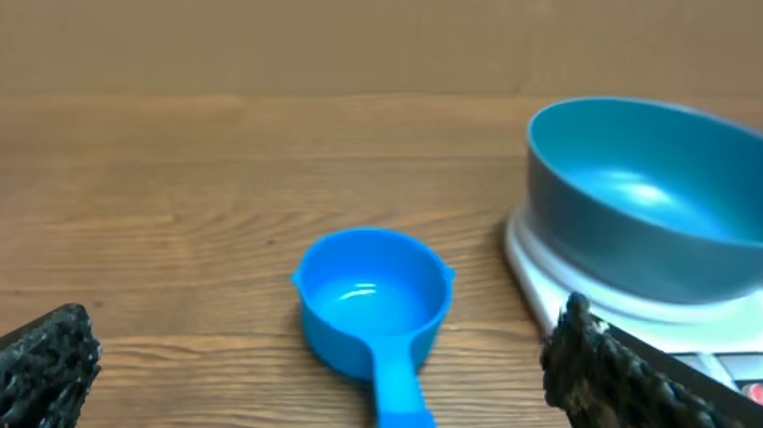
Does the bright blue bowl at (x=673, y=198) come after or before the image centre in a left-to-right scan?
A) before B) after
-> B
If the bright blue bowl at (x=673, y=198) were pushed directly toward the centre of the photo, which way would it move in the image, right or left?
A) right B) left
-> B
